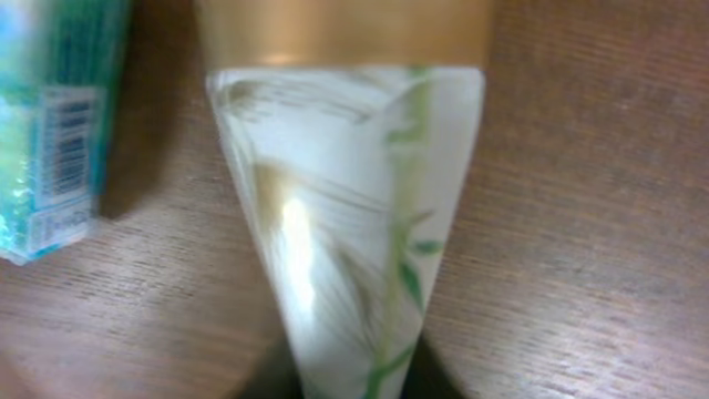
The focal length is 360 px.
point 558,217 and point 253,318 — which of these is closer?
point 558,217

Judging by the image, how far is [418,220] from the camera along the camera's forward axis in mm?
95

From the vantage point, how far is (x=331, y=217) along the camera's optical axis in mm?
74

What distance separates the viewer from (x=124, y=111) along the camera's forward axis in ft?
0.358

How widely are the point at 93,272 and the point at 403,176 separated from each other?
11.6 cm

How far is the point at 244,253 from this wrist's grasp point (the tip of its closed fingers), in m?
0.043

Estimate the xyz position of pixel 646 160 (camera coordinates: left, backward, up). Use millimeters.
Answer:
(-75, -91, 10)

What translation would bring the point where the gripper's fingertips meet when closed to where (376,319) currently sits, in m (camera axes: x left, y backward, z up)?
(-0.005, 0.025, 0.011)

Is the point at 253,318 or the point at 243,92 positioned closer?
the point at 243,92

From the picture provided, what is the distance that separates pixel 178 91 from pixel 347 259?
74 millimetres

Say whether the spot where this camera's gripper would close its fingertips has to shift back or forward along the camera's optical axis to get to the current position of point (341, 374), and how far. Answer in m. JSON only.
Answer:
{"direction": "back", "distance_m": 0.028}

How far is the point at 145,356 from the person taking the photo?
0.132 m

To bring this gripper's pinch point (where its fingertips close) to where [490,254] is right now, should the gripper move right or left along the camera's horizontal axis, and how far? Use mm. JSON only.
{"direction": "right", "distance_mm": 40}

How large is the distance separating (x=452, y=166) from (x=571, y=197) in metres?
0.033

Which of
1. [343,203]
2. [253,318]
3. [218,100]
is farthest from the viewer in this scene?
[253,318]

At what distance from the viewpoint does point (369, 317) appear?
0.069 metres

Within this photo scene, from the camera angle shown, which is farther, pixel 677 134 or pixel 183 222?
pixel 183 222

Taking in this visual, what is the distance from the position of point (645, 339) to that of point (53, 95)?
17.0cm

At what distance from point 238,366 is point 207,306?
25mm

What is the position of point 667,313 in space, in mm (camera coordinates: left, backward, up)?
(-89, -100, -32)

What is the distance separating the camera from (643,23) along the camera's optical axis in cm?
8.4

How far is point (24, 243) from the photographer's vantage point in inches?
3.76

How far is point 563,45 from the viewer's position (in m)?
0.087

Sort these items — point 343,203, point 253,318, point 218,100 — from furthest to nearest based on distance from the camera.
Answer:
point 253,318
point 218,100
point 343,203

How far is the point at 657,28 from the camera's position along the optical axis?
84mm

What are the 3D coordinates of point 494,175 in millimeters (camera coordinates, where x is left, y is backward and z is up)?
(-39, -98, 6)

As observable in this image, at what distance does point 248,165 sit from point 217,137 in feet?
0.092
